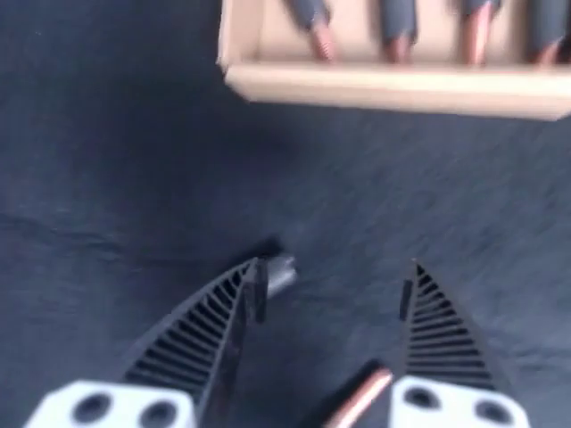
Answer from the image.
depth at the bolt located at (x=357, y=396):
22cm
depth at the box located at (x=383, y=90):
19cm
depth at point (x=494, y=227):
20cm
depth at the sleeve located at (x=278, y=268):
22cm
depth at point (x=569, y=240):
20cm
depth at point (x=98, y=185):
26cm
